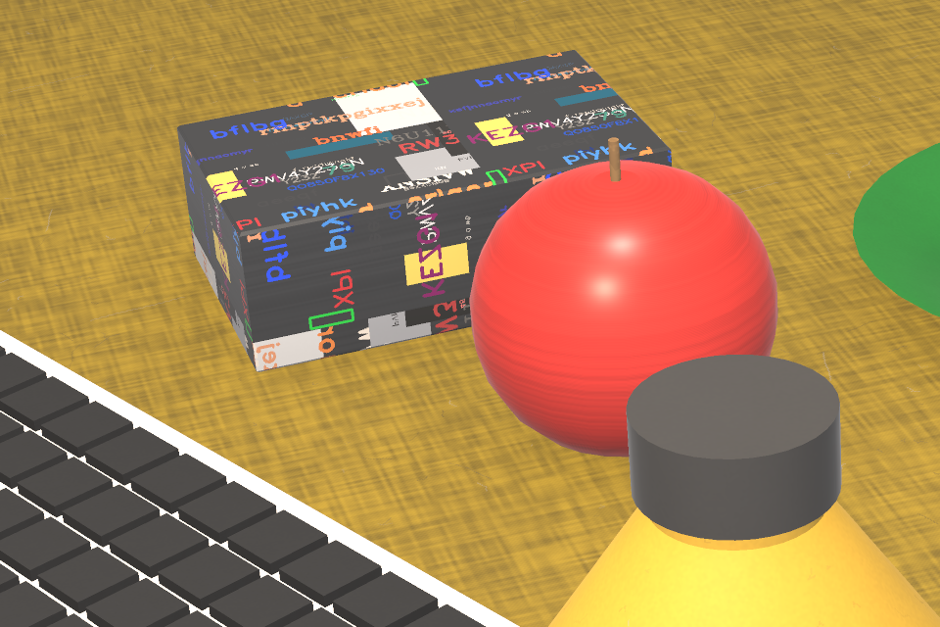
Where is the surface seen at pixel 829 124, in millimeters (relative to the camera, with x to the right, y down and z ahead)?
(107, -56, 852)

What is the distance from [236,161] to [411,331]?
2.62 inches

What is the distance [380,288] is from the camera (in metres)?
0.741

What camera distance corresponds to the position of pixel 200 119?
0.894 metres

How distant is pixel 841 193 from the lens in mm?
809

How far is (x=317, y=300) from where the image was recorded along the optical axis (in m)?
0.737

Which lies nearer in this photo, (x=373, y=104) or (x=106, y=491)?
(x=106, y=491)

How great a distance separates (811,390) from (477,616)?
21.4 centimetres

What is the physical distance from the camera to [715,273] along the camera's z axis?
2.146ft

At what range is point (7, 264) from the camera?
2.662ft

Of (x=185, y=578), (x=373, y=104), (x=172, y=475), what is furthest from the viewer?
(x=373, y=104)

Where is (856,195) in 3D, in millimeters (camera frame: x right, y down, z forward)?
(109, -33, 808)

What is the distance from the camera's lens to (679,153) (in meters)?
0.842

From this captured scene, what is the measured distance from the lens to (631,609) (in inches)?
15.97

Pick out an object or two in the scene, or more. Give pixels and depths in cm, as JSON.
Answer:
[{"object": "box", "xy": [384, 198], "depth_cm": 73.4}]

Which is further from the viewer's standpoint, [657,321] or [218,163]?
[218,163]

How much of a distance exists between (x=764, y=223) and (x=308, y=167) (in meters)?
0.131

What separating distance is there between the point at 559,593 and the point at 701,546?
0.240 m
